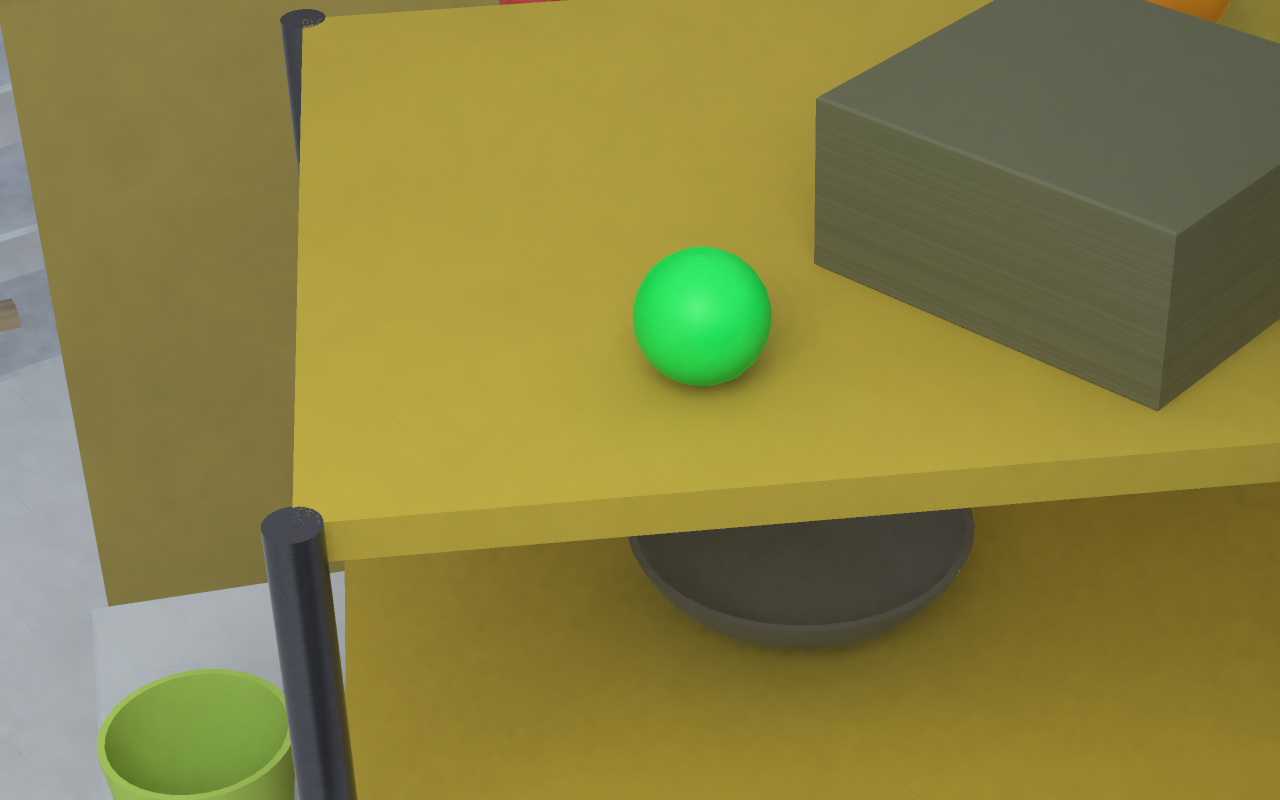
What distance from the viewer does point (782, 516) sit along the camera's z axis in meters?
0.694

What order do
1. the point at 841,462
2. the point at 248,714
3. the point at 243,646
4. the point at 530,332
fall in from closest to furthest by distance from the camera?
the point at 841,462 → the point at 530,332 → the point at 248,714 → the point at 243,646

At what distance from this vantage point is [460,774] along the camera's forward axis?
32.70 inches

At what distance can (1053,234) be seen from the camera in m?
0.709

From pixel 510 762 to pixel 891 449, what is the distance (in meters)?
0.205

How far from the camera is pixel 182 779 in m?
1.019

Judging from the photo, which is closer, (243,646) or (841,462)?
(841,462)

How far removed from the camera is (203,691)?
100.5 centimetres

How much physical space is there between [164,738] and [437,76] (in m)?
0.296

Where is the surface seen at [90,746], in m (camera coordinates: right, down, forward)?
(-0.449, 0.283, 2.066)

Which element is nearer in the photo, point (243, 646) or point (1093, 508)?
point (1093, 508)

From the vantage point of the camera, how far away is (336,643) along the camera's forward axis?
0.699 metres

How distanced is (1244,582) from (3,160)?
191.0 centimetres

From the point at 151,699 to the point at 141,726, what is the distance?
0.011 metres

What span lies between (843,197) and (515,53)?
196mm

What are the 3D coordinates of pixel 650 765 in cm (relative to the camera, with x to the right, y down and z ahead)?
(0.3, 12.0, 83.2)

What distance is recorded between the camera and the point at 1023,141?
0.723 meters

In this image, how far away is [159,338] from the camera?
1.405 meters

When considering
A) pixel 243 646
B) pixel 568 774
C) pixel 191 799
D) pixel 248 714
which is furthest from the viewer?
pixel 243 646

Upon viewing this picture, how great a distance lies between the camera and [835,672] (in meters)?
0.868

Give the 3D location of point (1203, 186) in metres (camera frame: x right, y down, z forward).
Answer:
(0.156, -0.059, 0.699)

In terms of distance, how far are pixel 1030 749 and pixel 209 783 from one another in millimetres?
361
